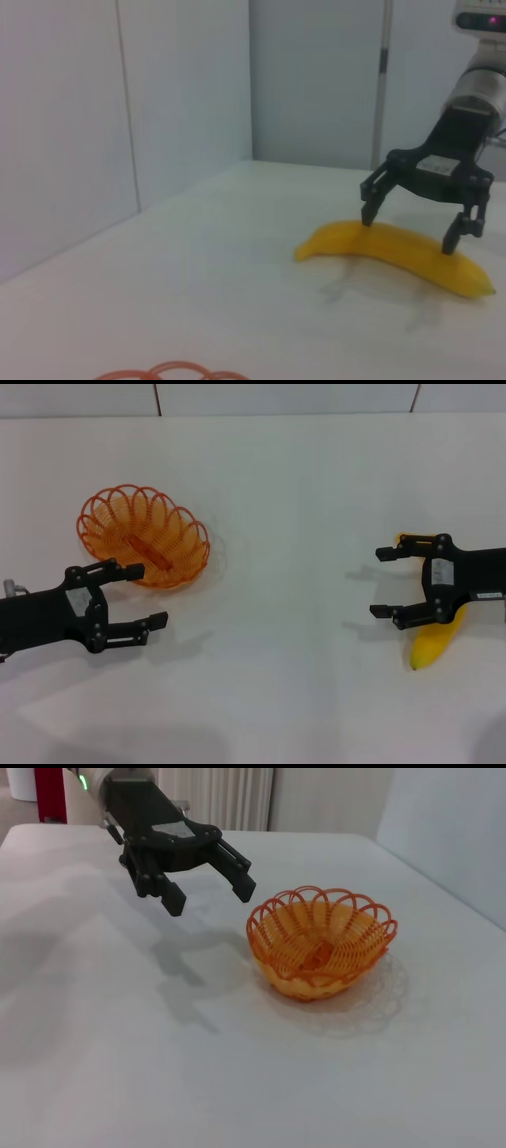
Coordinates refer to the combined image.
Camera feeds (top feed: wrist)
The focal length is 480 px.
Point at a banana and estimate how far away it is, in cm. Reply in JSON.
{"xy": [348, 238], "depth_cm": 49.8}
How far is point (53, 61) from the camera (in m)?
0.501
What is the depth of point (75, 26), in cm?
52.1
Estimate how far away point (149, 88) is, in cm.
64.4
